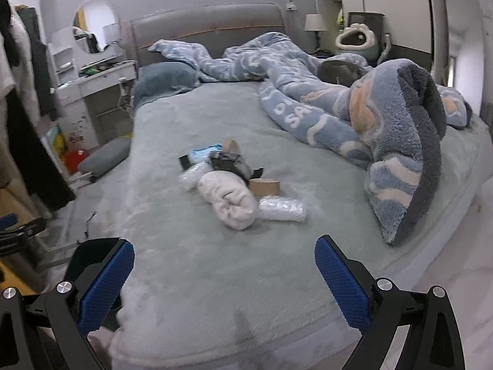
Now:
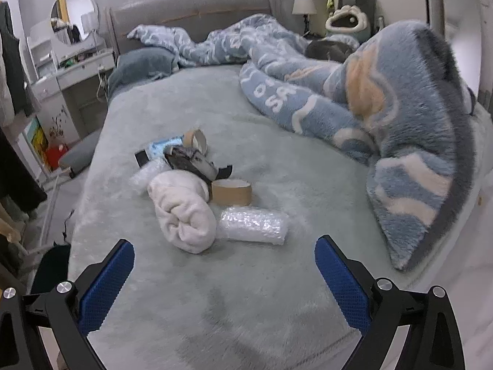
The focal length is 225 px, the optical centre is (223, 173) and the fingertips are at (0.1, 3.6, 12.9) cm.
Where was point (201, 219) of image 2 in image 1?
[249, 202]
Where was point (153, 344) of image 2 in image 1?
[213, 294]
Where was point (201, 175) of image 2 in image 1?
[240, 175]
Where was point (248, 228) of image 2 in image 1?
[280, 209]
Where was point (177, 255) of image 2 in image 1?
[225, 231]
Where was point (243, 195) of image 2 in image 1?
[274, 188]
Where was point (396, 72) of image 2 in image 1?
[382, 101]
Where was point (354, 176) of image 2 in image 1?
[356, 177]
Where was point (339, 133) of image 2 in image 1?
[344, 145]
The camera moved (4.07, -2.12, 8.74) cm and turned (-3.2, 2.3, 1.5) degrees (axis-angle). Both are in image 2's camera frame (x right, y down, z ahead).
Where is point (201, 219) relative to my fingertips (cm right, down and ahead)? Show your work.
Match in image 1: (249, 202)
Lens distortion: small
Without the rotation = (249, 202) rotated by (3.2, -2.3, -1.5) degrees = (240, 189)
Parallax in x = 240 - 201 = 39 px
Pixels from centre = 240 - 223 = 17 px
Depth = (focal length * move right - pixels from centre * move ahead) / parallax = (225 * 4.07 - 17 * 8.74) / 39 = (915.75 - 148.58) / 39 = 767.17 / 39 = 19.7 cm
Right of the camera = (x - centre x) * depth / focal length = (201 - 223) * 19.7 / 225 = -1.9 cm
Down from the camera = (y - centre y) * depth / focal length = (219 - 173) * 19.7 / 225 = 4.0 cm
From the fingertips = (right, down, depth) - fingertips = (-1.9, 4.0, 19.7) - (0.1, 3.6, 12.9) = (-2.0, 0.4, 6.8) cm
Between the fingers? no
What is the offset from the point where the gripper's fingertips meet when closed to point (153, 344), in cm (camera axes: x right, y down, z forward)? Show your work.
Match in image 1: (213, 294)
Lens distortion: too large to triangulate
Estimated depth ~ 14.4 cm
Right of the camera ~ -6.0 cm
Down from the camera ~ 14.6 cm
From the fingertips = (right, down, depth) - fingertips = (-6.0, 14.6, 14.4) - (0.1, 3.6, 12.9) = (-6.1, 11.0, 1.5) cm
Between the fingers? no
